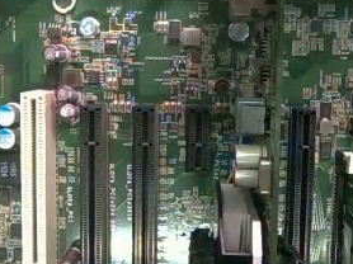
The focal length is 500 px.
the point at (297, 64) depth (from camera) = 7.6 inches.
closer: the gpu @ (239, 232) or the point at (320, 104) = The gpu @ (239, 232).
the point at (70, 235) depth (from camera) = 8.2 inches.
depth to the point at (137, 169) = 8.0 inches.
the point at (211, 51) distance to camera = 7.7 inches.
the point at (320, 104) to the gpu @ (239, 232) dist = 3.2 inches.
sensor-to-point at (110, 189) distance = 8.1 inches.
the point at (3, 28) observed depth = 7.8 inches.
